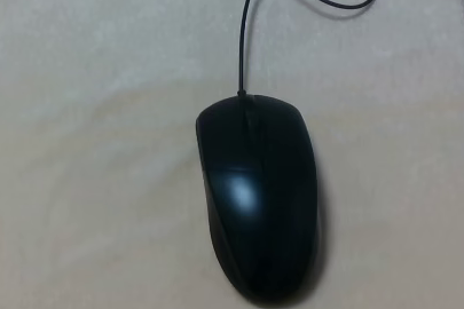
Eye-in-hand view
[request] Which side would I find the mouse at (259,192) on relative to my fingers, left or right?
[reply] right
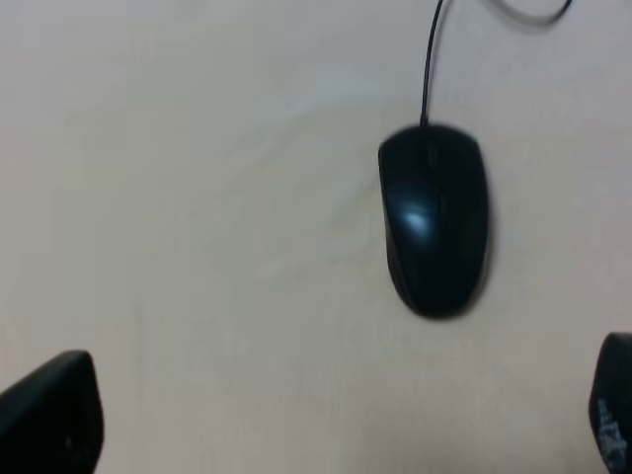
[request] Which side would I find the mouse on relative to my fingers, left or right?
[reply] right
